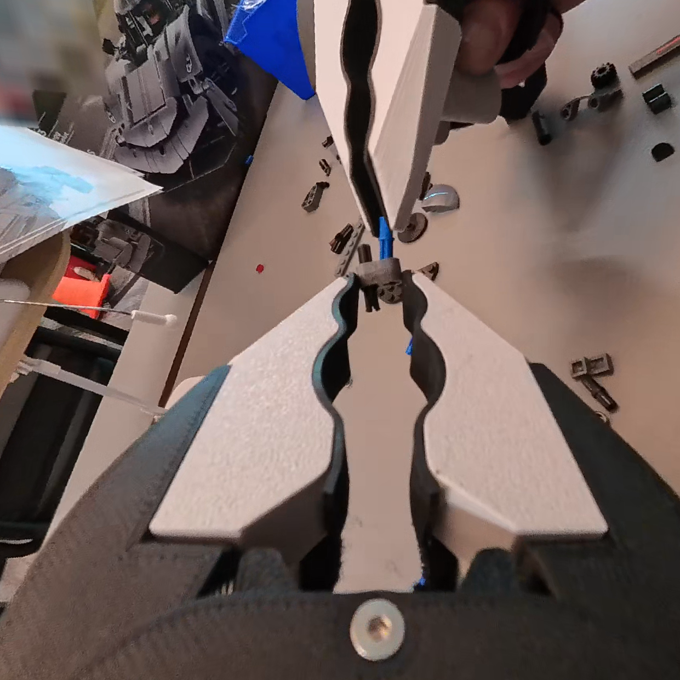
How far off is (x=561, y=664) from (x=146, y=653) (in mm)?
44

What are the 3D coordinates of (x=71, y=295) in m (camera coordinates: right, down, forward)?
(-1.741, -0.315, 3.102)

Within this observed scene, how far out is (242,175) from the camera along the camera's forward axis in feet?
1.823

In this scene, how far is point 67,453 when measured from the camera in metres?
1.199

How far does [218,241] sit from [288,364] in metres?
0.466

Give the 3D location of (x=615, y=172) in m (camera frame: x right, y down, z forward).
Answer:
(0.143, -0.087, 0.210)

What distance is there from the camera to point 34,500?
114.0 centimetres

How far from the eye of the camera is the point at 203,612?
0.054 meters

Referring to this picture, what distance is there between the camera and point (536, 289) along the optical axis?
0.716ft

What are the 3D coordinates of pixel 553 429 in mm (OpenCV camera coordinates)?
(39, 16, 76)

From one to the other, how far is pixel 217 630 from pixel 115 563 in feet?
0.066

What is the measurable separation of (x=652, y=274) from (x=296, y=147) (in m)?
0.402

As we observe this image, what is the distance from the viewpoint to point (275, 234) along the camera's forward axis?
17.33 inches

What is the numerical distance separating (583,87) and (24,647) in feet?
1.056

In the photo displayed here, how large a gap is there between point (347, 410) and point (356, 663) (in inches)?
9.18

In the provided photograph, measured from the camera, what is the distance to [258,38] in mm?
446

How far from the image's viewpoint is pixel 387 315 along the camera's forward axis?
0.944 feet

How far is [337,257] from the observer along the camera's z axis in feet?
1.156
